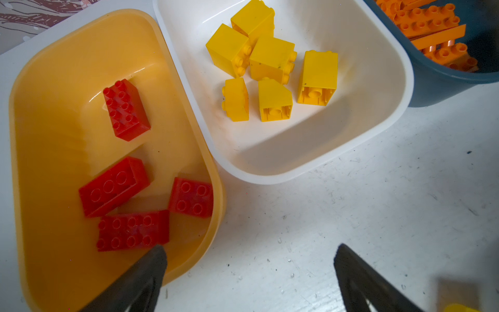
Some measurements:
Which sits closer to the frame's left border: the red lego at 113,187 or the yellow brick at 319,74?
(1) the red lego
(2) the yellow brick
1
Dragging a cursor across the photo from the right edge to the left edge, which would it pass first, the yellow brick at 319,74 or the red lego at 113,187?
(1) the red lego
(2) the yellow brick
2
